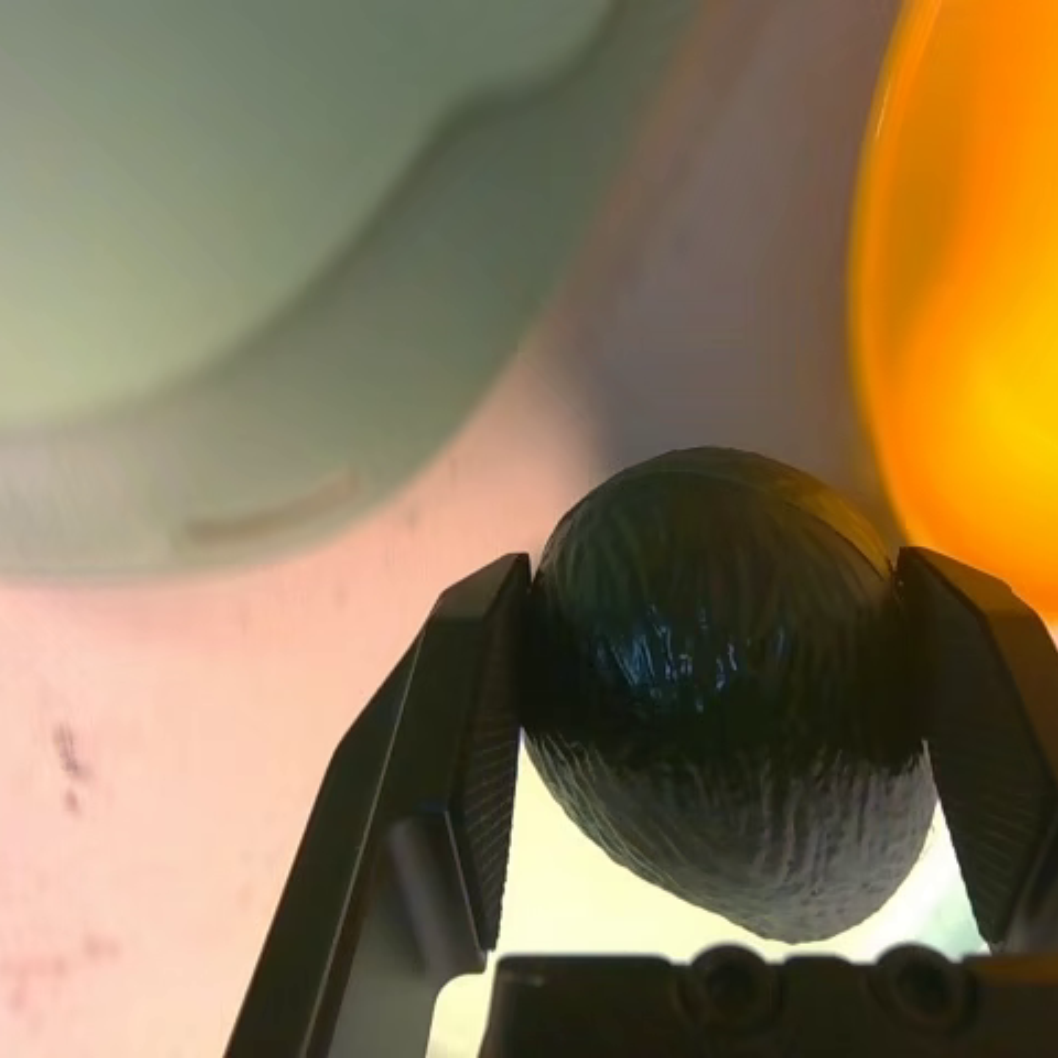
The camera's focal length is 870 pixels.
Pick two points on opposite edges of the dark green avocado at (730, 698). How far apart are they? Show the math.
True span ≈ 4.9 cm
Edge pixels: (528, 735), (903, 667)
Span in pixels = √((903 − 528)² + (735 − 667)²) = 381 px
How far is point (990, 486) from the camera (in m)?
0.188
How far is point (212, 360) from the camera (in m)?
0.130
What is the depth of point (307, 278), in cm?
12.8
